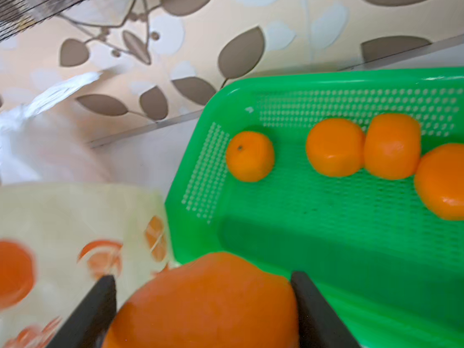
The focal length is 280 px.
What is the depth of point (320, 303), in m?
0.080
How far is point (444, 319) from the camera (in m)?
0.268
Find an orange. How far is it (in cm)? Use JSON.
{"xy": [205, 328], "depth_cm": 7.5}
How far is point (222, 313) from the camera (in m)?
0.078
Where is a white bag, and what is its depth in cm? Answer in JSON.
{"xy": [38, 150], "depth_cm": 48.1}
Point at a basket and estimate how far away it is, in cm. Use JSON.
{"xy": [462, 297], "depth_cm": 27.0}
